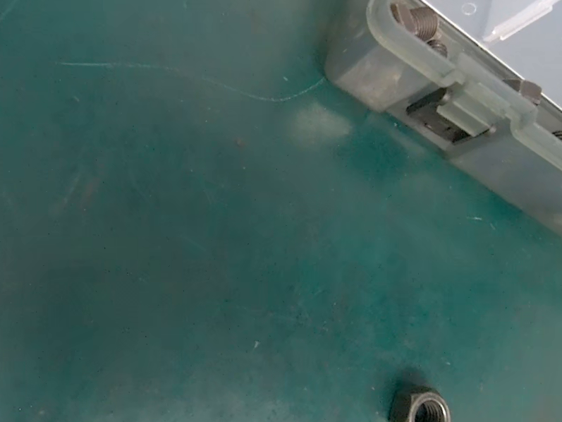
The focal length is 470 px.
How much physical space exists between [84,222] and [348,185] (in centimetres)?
10.5

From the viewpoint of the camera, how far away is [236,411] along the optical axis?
0.547 ft

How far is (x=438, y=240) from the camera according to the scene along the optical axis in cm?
21.7

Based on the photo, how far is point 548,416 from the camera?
22.6cm

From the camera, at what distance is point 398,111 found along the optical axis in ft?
0.673

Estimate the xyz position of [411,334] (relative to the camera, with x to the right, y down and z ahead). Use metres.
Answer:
(0.056, 0.050, 0.203)

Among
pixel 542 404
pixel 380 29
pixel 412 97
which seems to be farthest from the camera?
pixel 542 404

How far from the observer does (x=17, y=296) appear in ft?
0.478

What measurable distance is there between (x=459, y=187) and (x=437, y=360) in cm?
7.6

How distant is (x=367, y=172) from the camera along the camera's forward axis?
20.8 centimetres

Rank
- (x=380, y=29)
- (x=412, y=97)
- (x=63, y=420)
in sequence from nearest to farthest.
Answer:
1. (x=63, y=420)
2. (x=380, y=29)
3. (x=412, y=97)

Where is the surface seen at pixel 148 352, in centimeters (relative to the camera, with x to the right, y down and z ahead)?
(-4.5, 4.5, 15.8)

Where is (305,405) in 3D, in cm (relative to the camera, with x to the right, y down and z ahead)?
(0.9, 7.0, 17.8)

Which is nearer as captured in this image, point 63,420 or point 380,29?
point 63,420

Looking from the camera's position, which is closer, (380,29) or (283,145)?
(380,29)

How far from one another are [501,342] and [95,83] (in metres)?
0.202

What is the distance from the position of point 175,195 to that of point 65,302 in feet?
0.164

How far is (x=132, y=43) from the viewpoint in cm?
17.5

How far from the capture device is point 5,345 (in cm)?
14.2

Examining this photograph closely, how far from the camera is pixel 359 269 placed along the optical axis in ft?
0.649

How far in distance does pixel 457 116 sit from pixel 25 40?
15.6cm
